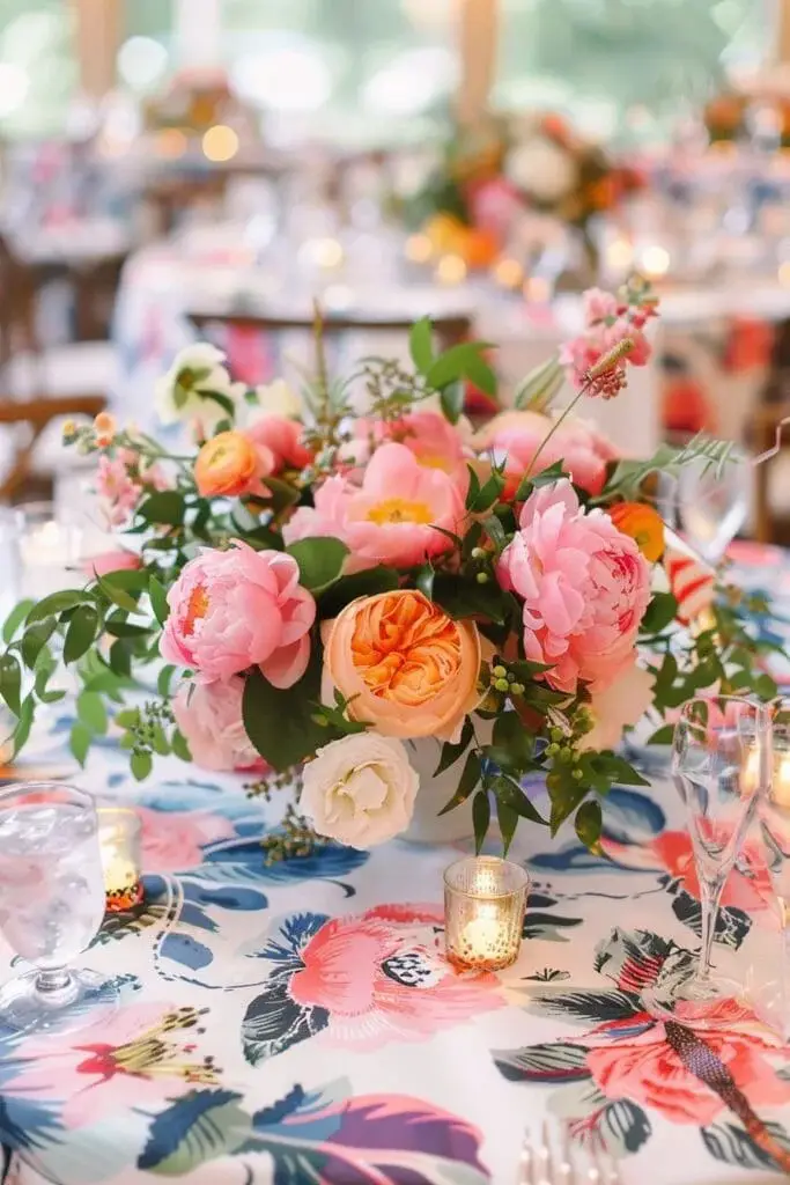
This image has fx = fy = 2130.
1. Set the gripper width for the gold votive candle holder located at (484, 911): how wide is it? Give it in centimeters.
Approximately 4.6 cm.
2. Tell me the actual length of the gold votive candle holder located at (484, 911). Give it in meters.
Approximately 0.067 m.
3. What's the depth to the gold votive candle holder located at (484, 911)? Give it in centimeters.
Approximately 124.3 cm.
